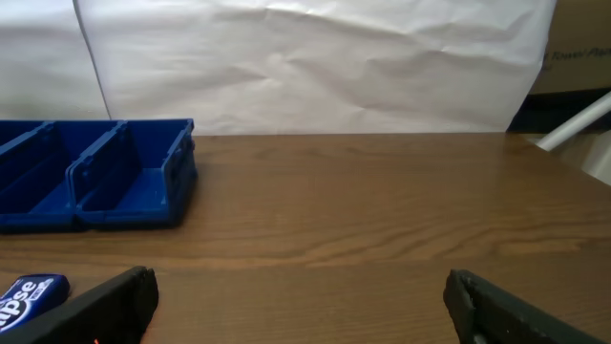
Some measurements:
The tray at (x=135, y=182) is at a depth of 456 mm.
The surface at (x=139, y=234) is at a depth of 363 mm.
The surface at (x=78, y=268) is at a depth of 316 mm.
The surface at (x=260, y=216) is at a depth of 399 mm.
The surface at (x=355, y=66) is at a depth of 563 mm.
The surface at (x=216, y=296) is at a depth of 292 mm.
